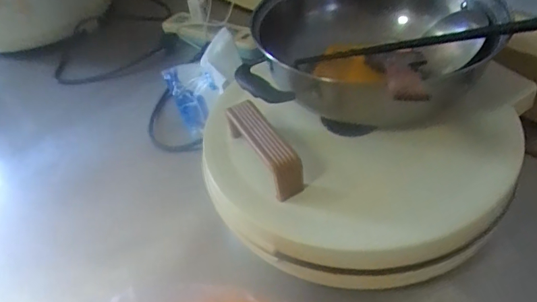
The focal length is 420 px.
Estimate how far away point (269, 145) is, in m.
0.408
